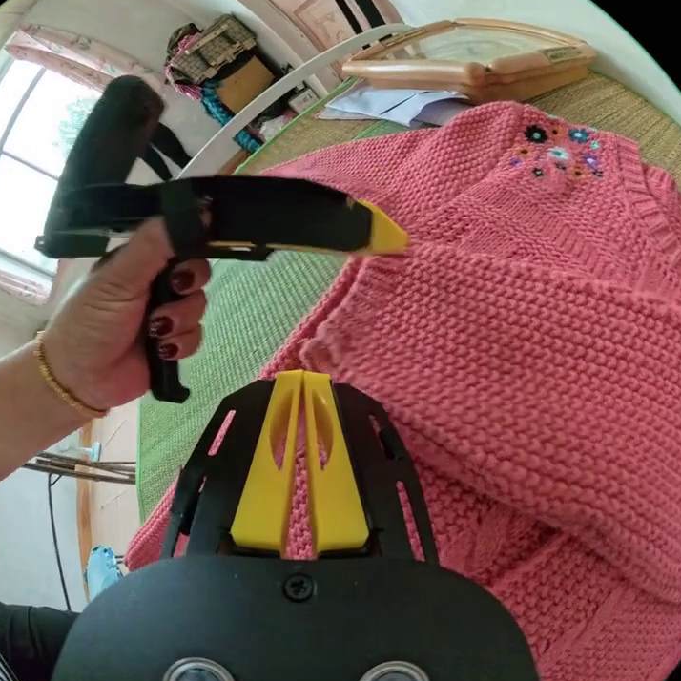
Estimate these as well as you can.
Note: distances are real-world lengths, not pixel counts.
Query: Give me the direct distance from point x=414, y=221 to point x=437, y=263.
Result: 0.058 m
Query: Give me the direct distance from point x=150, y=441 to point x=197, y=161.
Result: 0.607 m
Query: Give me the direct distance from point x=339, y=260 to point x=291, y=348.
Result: 0.102 m
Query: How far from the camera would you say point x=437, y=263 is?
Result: 0.177 m
